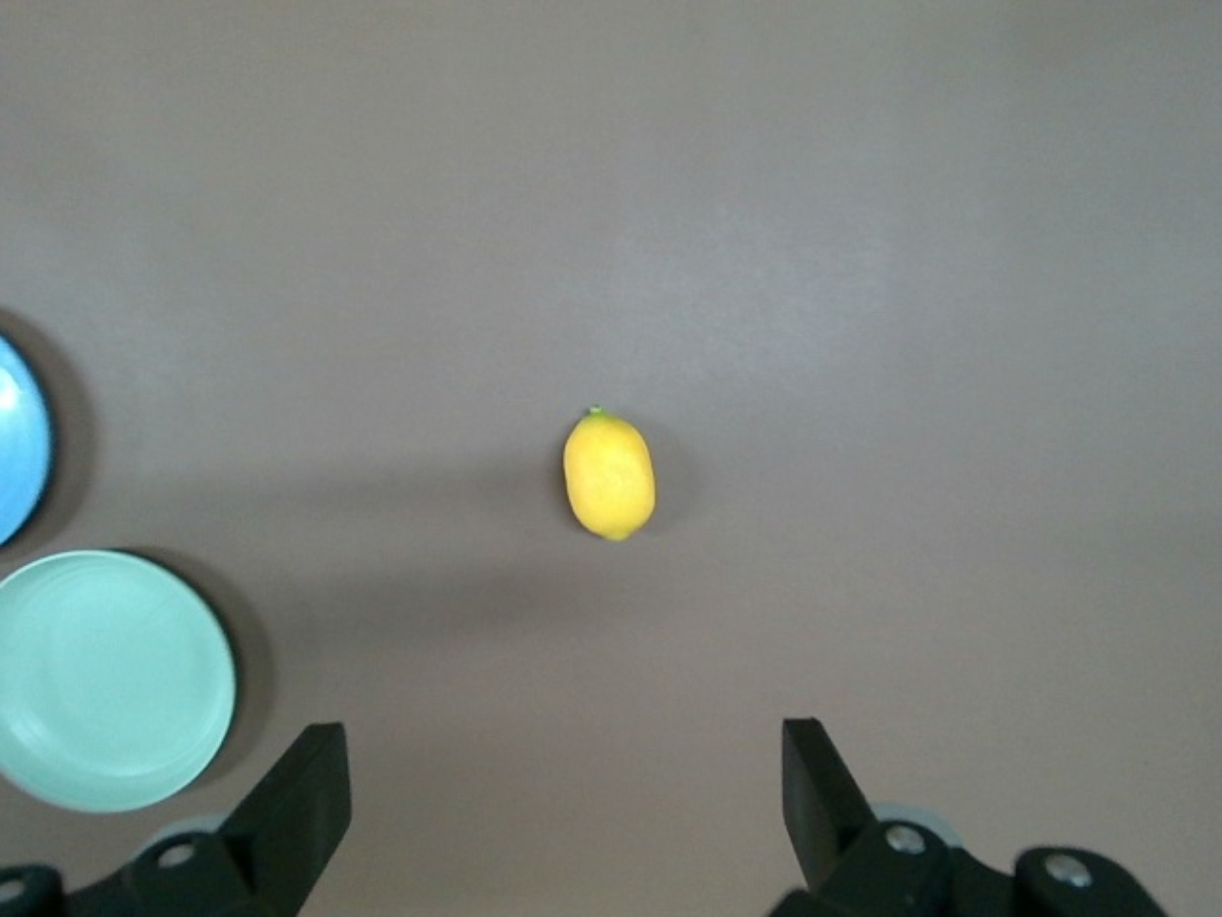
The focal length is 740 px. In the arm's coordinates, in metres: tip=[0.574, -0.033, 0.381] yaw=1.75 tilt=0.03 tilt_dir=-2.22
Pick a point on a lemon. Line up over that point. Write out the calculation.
Lemon: pixel (608, 469)
Going straight down, the gripper lands at: (605, 504)
Error right in the image ≈ 0.002 m
Error up in the image ≈ 0.025 m
Image right, in the arm's axes = (cos(yaw), sin(yaw)) = (cos(1.75), sin(1.75)) = (-0.178, 0.984)
Image up, in the arm's axes = (-sin(yaw), cos(yaw)) = (-0.984, -0.178)
Move = error right × image right + error up × image up = 0.002 × (-0.178, 0.984) + 0.025 × (-0.984, -0.178) = (-0.025, -0.002) m
New position = tip + move = (0.574, -0.033) + (-0.025, -0.002) = (0.549, -0.035) m
Distance to move = √((-0.025)² + (-0.002)²) = 0.025 m
Already lined up (within 0.02 m)? 0.025 ≥ 0.02, so no
